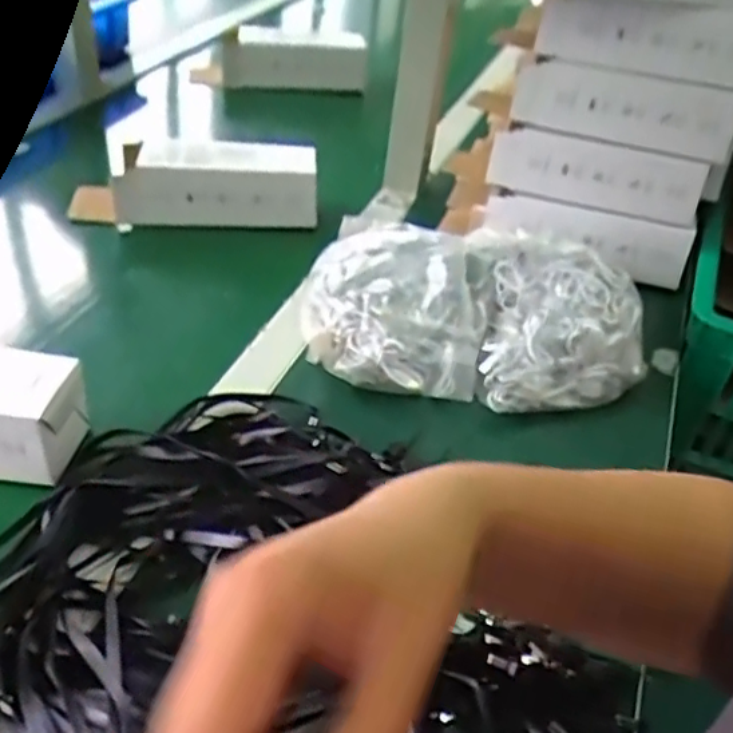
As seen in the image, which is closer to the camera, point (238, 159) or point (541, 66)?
point (541, 66)

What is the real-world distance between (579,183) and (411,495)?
0.541m

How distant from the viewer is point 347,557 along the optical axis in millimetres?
224

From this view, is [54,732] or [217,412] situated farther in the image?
[217,412]

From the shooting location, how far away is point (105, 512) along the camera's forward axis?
0.464 metres

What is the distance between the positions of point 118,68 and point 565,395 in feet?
2.524

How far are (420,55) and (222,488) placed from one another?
0.526 metres

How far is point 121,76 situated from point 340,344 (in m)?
0.647

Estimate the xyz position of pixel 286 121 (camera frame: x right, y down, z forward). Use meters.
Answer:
(-0.115, -0.354, 1.079)

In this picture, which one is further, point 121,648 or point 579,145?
point 579,145

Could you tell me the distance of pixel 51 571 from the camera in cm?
43.4

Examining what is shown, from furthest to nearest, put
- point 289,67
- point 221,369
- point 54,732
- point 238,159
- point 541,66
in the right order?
point 289,67 → point 238,159 → point 541,66 → point 221,369 → point 54,732

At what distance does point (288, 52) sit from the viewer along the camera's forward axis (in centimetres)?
101.0

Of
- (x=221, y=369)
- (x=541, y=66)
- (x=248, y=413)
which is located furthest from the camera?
(x=541, y=66)

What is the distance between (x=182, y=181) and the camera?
28.70 inches

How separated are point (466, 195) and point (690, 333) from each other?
297 mm

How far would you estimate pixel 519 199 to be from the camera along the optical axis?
0.739m

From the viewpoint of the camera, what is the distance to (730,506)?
1.205 feet

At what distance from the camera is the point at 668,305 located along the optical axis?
740 mm

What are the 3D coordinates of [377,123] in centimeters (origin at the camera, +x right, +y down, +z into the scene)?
(1.5, -32.5, 100.1)

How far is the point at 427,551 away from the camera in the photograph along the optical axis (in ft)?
0.806

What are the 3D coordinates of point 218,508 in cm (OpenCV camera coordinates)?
(-9.7, 9.3, 48.8)

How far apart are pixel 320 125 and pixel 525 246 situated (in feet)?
1.655
